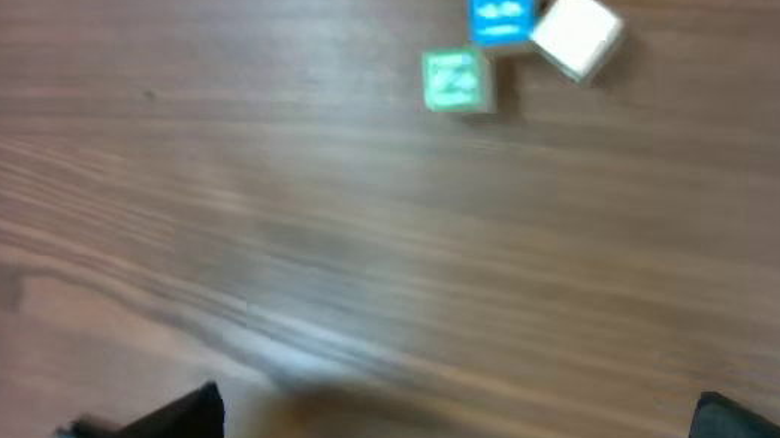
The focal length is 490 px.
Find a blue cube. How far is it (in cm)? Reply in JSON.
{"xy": [501, 11], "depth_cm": 23.9}
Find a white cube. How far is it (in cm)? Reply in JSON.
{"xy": [577, 32], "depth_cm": 23.0}
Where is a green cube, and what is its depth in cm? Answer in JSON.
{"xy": [457, 81], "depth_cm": 25.0}
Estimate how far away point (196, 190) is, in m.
0.348
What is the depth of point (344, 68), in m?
0.301
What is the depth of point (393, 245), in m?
0.307
